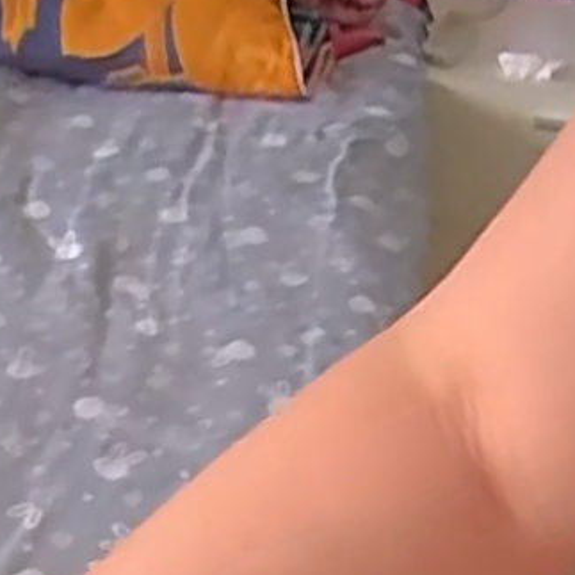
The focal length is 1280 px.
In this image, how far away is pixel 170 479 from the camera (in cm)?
103.9

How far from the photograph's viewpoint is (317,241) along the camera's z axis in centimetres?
139.0

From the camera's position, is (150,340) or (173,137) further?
(173,137)

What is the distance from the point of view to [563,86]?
188.8 centimetres

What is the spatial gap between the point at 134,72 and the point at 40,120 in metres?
0.16

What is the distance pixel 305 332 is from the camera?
1.24m

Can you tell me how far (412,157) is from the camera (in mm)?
1585

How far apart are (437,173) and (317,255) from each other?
0.27m

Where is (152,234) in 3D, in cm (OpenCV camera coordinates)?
(-14.8, -5.8, 139.1)

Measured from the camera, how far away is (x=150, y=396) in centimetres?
113.1

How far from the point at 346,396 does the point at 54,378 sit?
0.81 metres

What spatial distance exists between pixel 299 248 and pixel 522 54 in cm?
67.3

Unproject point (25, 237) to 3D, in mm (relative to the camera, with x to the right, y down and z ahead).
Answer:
(-280, -53, 1359)

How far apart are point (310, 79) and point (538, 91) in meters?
0.35

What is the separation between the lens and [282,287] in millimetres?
1303

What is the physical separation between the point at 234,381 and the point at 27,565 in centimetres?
30.4

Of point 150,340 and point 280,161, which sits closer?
point 150,340

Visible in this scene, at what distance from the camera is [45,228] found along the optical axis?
1.38 metres

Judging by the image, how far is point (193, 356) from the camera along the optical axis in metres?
1.20

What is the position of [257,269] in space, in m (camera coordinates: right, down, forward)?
(-0.032, -0.018, 1.334)
